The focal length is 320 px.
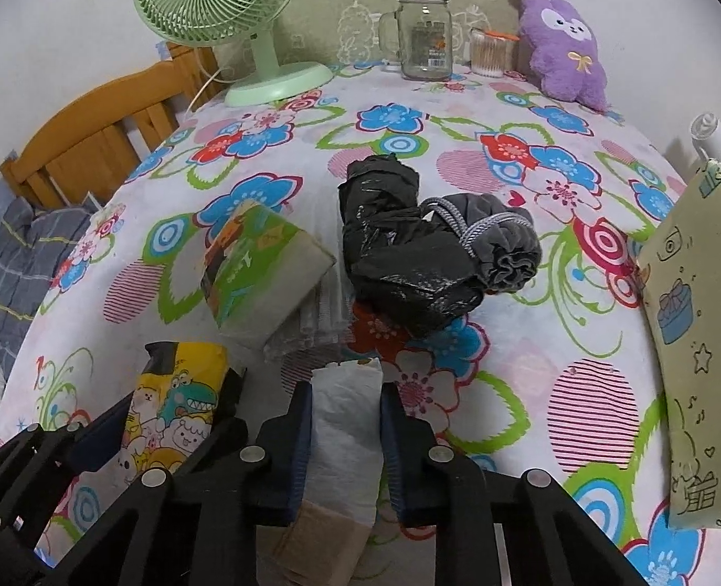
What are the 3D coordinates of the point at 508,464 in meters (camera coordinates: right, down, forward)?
(0.061, 0.068, 0.108)

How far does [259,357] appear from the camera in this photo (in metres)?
0.148

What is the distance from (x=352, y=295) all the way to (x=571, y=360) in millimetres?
111

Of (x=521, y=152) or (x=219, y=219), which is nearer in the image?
(x=219, y=219)

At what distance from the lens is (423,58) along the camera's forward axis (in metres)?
0.350

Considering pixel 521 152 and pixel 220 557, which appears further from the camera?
pixel 521 152

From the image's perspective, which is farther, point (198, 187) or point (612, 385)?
point (198, 187)

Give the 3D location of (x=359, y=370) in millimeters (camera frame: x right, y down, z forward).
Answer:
(0, 28, 115)

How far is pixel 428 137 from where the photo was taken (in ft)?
0.862

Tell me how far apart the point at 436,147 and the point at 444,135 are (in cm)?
2.7

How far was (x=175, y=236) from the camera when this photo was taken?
0.216m

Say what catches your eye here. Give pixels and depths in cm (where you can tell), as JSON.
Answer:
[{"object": "striped folded cloth", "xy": [316, 320], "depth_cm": 13.3}, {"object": "pale yellow gift bag", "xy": [715, 346]}, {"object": "grey drawstring pouch", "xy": [501, 242], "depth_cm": 13.2}, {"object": "green tissue pack", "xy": [258, 272], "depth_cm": 12.3}]

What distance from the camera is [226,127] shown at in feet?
1.123

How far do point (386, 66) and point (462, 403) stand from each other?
0.528 metres

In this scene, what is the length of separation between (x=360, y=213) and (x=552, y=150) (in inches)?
9.20

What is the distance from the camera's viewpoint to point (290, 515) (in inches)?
2.37

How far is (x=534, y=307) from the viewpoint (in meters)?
0.151

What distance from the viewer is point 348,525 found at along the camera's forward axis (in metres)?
0.089
